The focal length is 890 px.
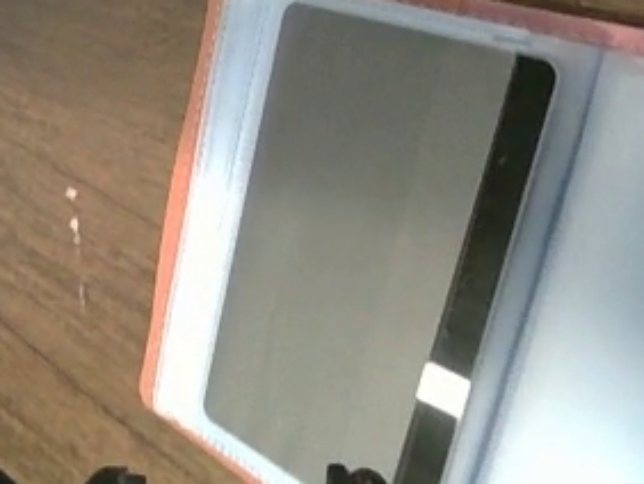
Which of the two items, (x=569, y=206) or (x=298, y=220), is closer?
(x=569, y=206)

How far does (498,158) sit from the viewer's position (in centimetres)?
14.0

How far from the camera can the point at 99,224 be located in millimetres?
222

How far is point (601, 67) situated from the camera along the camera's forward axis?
132 millimetres

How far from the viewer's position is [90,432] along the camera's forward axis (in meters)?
0.231

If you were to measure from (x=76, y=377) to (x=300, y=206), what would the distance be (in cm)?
10.1

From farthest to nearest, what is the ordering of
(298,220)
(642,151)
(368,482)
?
(298,220), (642,151), (368,482)

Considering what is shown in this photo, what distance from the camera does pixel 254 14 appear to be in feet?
0.546

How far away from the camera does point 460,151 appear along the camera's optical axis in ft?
0.472

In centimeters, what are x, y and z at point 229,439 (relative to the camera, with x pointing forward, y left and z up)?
(18.2, 1.9, -4.0)

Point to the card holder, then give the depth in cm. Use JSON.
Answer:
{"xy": [188, 167], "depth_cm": 18.7}

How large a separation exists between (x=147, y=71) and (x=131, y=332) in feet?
0.208

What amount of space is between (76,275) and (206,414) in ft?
0.216

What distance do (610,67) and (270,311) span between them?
0.248ft

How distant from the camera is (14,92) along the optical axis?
0.244 m

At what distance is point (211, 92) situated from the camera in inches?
6.90

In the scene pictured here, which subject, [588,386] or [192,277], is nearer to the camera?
[588,386]

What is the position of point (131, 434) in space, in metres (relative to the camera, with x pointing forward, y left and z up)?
(0.220, 0.048, -0.048)
